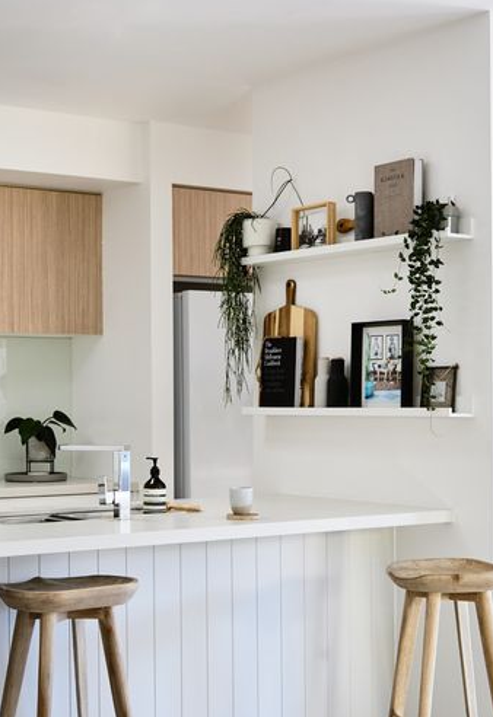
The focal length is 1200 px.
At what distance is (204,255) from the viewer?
566 centimetres

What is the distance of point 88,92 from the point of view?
195 inches

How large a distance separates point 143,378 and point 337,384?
1.32 m

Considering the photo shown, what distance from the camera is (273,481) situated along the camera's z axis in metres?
4.85

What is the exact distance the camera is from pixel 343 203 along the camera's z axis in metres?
4.55

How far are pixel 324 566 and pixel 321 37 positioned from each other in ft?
6.09

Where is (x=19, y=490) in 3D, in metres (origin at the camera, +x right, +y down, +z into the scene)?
(-1.02, 0.59, 5.36)

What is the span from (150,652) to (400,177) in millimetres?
1830

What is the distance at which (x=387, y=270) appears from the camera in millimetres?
4354

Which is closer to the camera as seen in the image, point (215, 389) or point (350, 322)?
point (350, 322)

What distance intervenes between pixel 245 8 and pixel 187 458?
2.21 metres

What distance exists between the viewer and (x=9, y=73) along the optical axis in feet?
15.3

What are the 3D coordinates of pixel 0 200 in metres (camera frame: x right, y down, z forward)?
(-1.13, -0.73, 5.54)

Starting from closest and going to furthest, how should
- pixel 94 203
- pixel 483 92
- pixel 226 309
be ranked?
pixel 483 92, pixel 226 309, pixel 94 203

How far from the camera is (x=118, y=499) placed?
3.84 meters

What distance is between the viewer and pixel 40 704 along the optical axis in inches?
121

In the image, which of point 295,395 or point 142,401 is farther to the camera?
point 142,401

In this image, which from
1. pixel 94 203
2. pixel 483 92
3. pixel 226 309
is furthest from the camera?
pixel 94 203

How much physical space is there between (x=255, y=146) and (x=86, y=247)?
1199 mm

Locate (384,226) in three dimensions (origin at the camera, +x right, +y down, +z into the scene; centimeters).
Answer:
(49, -46, 426)

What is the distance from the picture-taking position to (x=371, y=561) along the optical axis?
14.0ft

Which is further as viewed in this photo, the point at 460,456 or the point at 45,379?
the point at 45,379

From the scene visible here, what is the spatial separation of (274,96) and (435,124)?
0.92 metres
